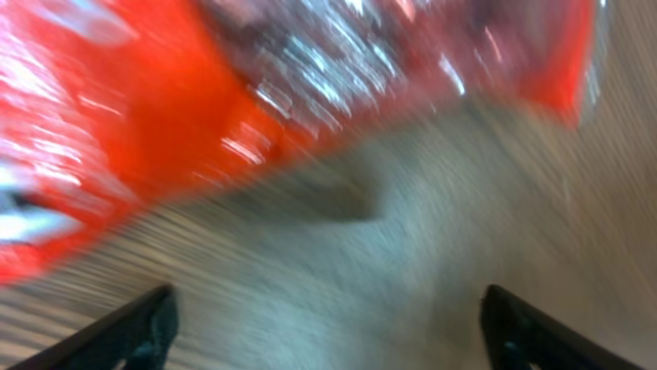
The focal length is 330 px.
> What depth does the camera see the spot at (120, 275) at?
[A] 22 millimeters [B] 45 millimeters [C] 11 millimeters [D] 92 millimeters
D
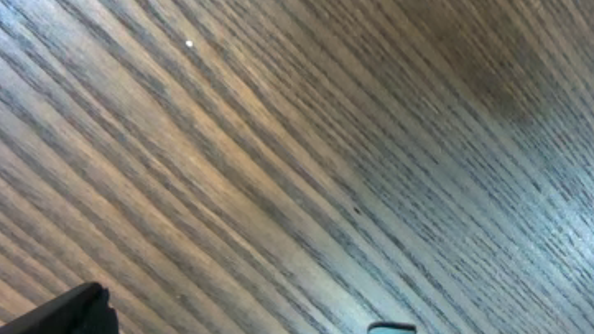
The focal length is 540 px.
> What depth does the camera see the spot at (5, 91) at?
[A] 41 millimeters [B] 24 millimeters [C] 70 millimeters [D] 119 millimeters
D
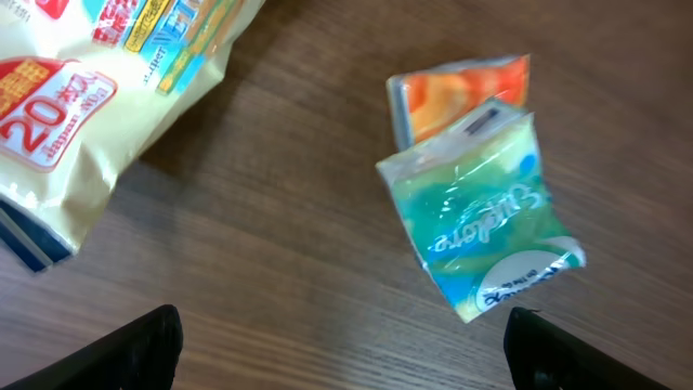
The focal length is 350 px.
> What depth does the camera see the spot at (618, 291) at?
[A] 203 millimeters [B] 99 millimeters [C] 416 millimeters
A
